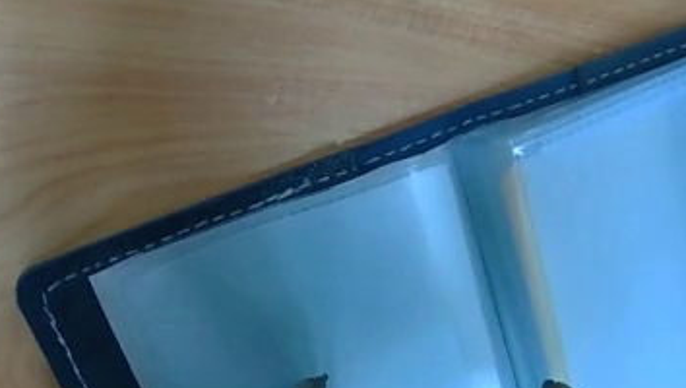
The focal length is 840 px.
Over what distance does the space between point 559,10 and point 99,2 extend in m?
0.078

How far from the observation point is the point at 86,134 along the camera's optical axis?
0.445 ft

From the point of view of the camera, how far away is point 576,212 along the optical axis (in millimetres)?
151

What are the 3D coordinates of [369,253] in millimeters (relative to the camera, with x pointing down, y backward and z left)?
(11, -148, -5)

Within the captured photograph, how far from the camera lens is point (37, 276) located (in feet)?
0.446

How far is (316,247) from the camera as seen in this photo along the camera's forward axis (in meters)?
0.145

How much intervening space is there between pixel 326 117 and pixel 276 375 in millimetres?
45

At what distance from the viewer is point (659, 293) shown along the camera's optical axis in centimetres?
16.0

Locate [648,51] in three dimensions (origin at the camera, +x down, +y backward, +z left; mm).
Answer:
(-27, -158, -58)

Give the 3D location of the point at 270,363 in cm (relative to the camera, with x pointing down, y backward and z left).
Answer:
(3.0, -14.6, 1.2)

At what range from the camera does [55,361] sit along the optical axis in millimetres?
137

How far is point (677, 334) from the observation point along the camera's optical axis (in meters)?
0.163

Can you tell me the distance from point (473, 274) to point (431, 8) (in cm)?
4.7

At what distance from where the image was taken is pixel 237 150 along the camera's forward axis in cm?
14.2

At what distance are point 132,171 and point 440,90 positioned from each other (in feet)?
0.177

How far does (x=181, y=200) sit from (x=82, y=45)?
27 millimetres

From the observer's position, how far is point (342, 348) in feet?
0.490

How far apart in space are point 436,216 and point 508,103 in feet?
0.080
